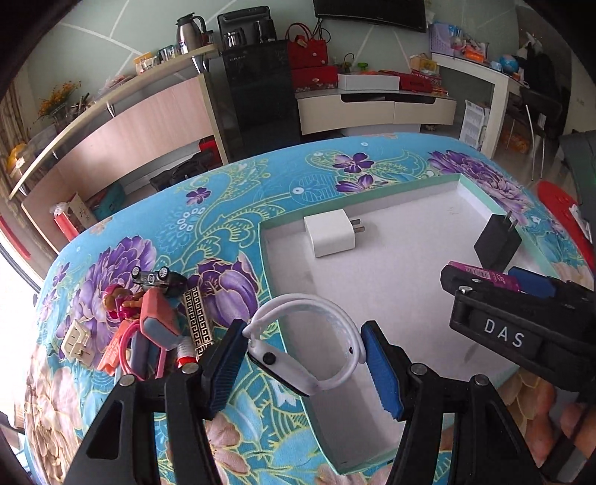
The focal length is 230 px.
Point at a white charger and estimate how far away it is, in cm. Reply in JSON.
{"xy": [332, 231], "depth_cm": 21.1}
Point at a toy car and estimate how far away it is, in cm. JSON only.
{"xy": [170, 282], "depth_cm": 20.2}
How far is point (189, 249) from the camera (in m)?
0.257
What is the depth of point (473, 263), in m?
0.195
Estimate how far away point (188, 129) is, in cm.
105.2
